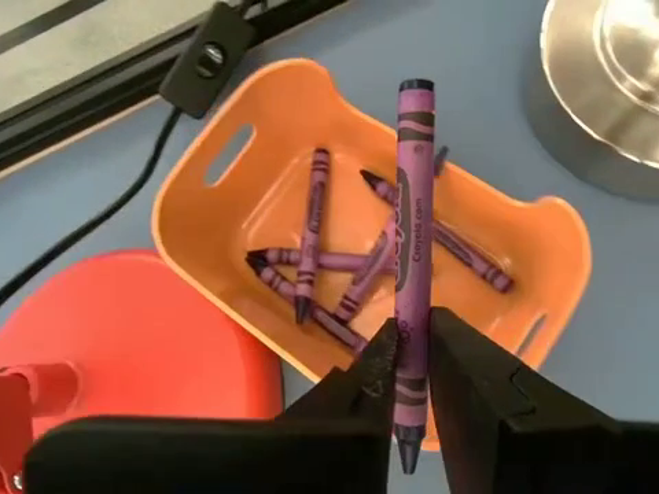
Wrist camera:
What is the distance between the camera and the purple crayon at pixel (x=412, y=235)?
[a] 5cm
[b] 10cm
b

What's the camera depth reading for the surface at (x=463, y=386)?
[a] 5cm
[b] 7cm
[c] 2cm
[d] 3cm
b

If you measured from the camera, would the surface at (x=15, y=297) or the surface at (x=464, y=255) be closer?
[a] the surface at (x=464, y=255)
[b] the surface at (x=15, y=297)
a

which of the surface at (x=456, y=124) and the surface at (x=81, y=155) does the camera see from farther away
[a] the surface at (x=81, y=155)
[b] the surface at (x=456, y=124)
a

